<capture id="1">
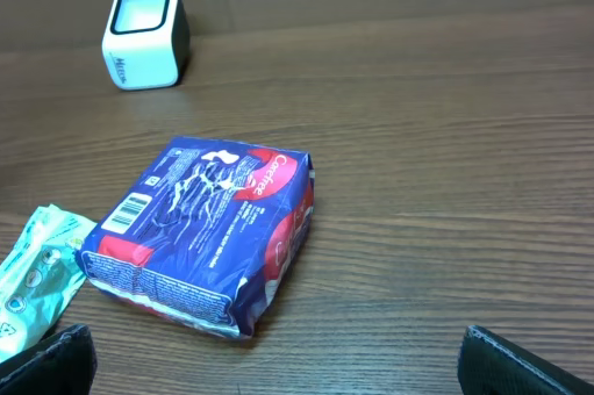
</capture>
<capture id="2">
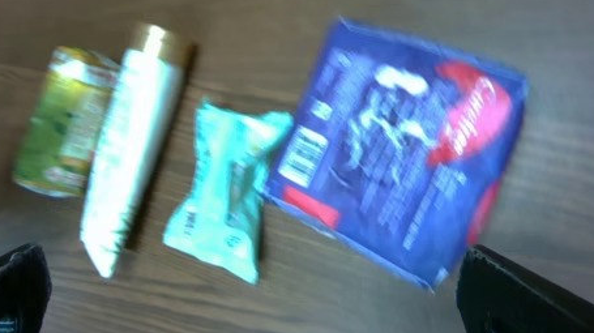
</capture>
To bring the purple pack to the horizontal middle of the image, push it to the left.
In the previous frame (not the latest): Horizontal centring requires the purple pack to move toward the right.
